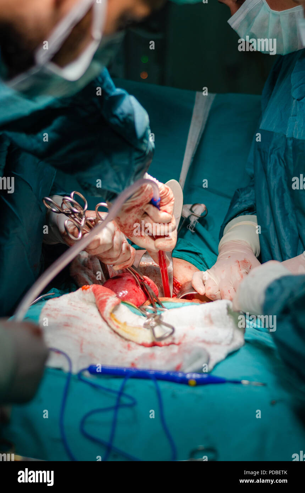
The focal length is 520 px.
Operator: I'd like the distance from the camera to the metal hemostat clamp @ [154, 308]. Answer in centimetres. No need to be exact. Leave out the unit.
Robot: 72
Operator: need distance the white surgical towel @ [116, 350] to the blue electrocautery pen @ [166, 375]
Answer in centimetres. No need to be exact. Leave out the unit.
Robot: 8
Operator: Give the depth of the blue cable @ [103, 409] relative to the camera. Answer in centimetres. No need to be exact. Leave out the unit.
Robot: 56
Operator: distance camera the white surgical towel
Answer in centimetres. No need to be exact. Leave out the unit.
Robot: 65
